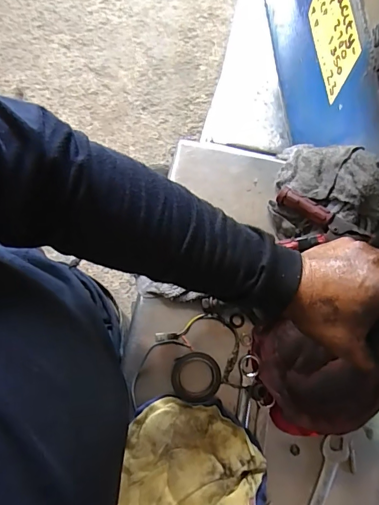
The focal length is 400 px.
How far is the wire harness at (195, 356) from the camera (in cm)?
45.3
